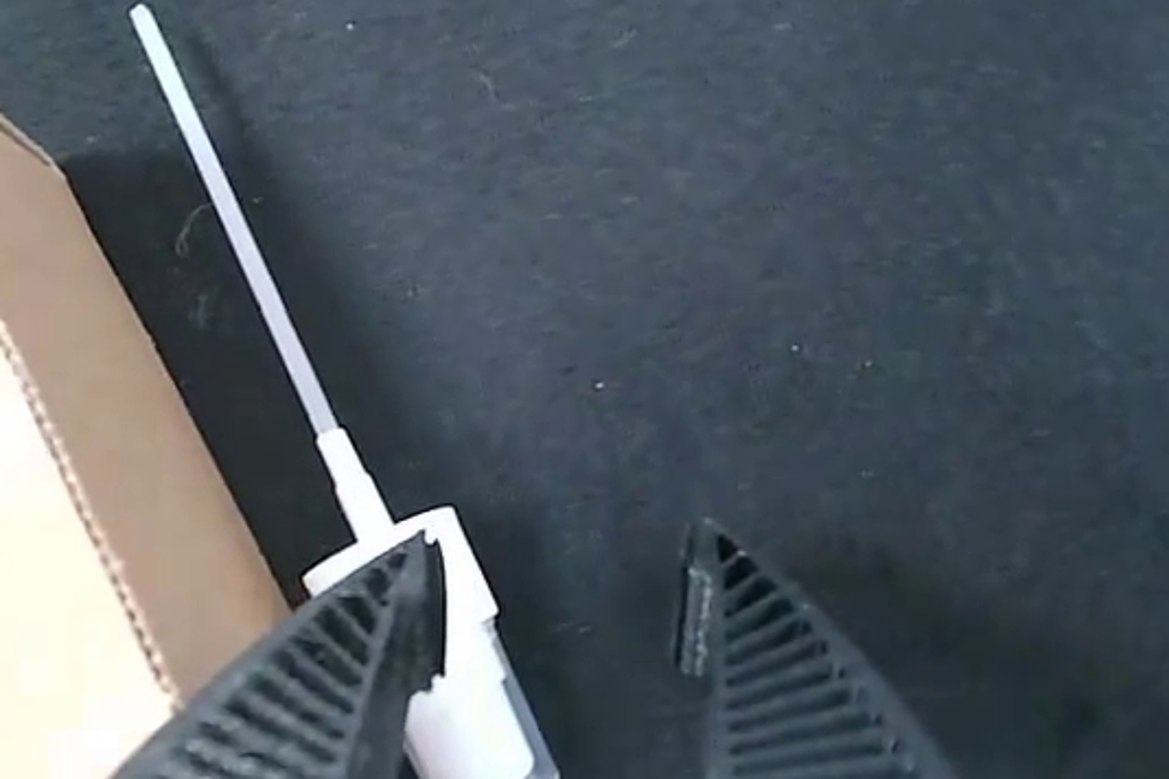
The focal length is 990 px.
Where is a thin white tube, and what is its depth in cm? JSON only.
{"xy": [171, 84], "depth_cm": 18.7}
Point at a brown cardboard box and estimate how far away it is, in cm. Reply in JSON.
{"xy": [53, 572], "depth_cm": 17.2}
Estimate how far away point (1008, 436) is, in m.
0.156
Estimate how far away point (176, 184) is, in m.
0.186
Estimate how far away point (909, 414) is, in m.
0.159
